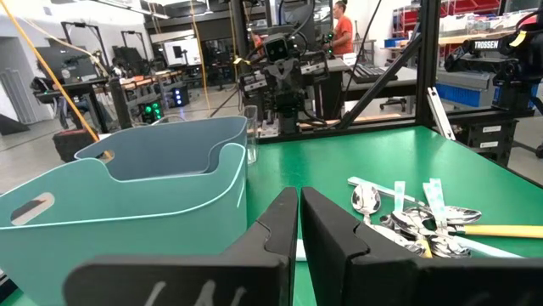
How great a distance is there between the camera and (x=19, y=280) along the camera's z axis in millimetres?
266

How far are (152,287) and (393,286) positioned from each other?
34 millimetres

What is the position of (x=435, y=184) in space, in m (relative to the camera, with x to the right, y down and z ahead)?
(0.250, 0.045, 0.421)

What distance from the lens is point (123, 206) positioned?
426 mm

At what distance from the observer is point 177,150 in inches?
23.30

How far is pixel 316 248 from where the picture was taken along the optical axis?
8.6cm

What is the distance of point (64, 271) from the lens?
25.9cm

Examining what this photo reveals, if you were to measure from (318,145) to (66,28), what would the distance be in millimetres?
4827

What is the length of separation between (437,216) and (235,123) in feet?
1.271

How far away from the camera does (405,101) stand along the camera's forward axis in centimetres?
90.5

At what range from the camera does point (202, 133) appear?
580mm

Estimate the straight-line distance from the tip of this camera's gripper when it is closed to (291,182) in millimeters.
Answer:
397

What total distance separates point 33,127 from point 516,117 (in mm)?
7038

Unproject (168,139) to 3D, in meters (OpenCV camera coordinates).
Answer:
(-0.226, -0.034, 0.588)

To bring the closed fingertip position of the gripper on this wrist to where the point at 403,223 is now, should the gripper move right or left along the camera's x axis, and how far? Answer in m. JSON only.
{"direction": "right", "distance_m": 0.144}

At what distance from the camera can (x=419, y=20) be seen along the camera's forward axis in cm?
67.5

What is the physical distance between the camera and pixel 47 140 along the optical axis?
4.314m

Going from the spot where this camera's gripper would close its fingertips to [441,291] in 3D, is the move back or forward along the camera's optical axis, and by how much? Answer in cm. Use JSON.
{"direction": "back", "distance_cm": 7.4}

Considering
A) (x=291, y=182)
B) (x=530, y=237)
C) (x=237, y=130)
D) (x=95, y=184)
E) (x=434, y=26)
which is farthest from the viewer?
(x=434, y=26)

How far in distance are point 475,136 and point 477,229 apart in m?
0.539

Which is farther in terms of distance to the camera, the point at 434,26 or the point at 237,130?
the point at 434,26

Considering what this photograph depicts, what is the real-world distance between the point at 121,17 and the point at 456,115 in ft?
17.274

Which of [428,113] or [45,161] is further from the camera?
[45,161]

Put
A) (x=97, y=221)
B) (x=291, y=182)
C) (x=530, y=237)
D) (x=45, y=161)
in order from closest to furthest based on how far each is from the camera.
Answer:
(x=97, y=221)
(x=530, y=237)
(x=291, y=182)
(x=45, y=161)

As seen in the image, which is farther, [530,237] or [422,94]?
[422,94]

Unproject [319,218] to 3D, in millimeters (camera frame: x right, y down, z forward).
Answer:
(13, 18, 79)

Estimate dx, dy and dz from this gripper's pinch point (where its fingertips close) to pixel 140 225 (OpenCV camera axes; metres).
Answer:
(-0.122, 0.040, 0.120)
